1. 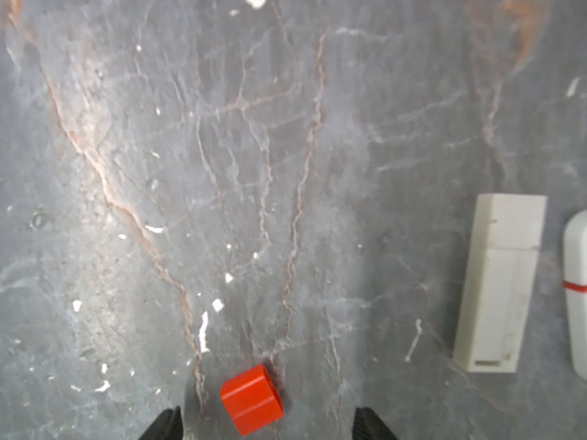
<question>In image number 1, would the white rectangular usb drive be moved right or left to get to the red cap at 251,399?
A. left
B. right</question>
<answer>A</answer>
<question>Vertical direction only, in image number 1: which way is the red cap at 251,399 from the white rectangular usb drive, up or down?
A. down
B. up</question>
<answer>A</answer>
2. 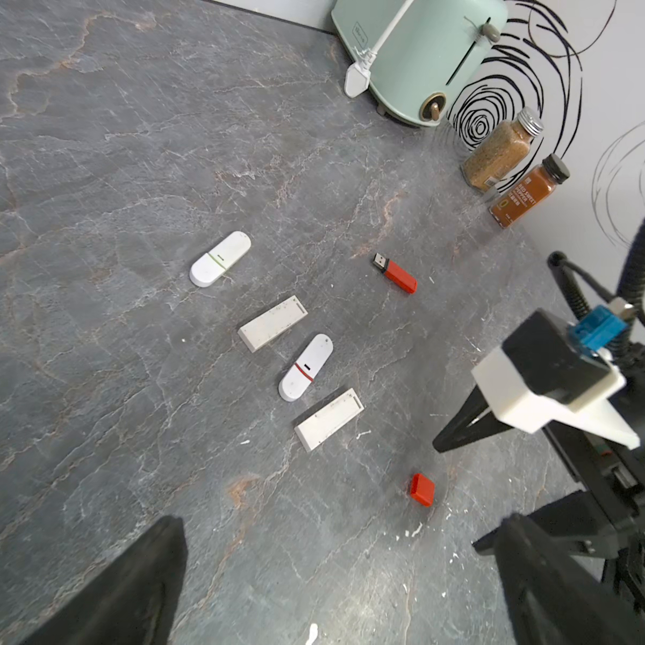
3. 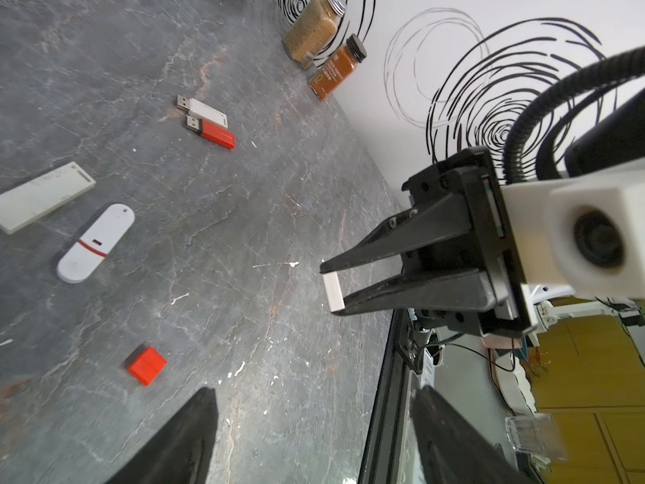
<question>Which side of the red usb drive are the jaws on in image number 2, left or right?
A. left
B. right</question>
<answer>A</answer>
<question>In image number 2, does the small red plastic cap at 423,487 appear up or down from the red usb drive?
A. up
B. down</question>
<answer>B</answer>
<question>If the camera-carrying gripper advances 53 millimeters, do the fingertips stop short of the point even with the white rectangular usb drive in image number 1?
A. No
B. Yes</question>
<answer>A</answer>
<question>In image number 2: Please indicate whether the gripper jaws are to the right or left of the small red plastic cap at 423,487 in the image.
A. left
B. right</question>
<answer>A</answer>
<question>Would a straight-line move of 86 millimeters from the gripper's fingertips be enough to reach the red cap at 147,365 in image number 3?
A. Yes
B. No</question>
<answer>B</answer>
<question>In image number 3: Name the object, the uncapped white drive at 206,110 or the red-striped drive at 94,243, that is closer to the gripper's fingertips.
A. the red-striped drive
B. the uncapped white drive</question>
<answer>A</answer>
